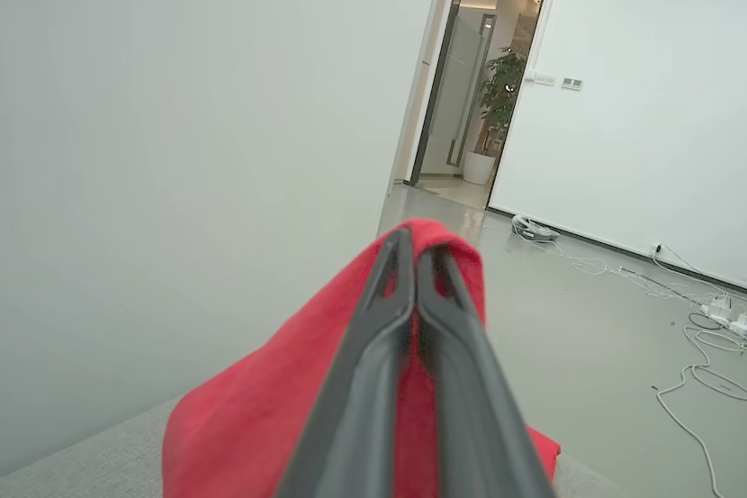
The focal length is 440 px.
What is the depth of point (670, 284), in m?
3.150
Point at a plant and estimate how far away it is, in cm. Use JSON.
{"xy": [502, 85], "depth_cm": 442.3}
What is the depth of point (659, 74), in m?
3.405
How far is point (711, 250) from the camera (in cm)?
342.8
